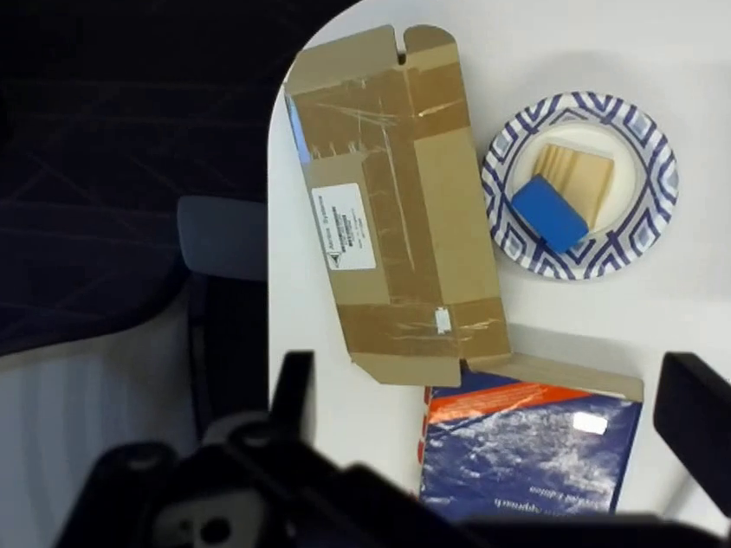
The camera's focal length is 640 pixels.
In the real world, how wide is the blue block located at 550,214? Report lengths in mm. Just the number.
35
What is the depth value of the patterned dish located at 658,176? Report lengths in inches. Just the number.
19.3
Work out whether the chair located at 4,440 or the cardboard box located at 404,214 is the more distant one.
chair
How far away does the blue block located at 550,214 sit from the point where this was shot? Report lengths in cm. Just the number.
52.0
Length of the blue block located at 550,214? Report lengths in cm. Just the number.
6.5
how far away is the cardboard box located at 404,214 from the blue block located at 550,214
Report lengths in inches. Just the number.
4.7
